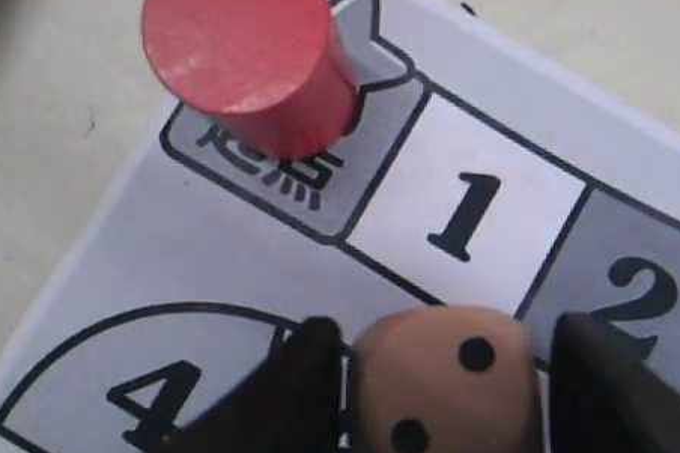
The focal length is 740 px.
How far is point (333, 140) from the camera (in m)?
0.182
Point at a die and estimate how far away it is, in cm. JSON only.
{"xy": [443, 378], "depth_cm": 11.3}
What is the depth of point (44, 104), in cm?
18.8
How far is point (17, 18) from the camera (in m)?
0.190
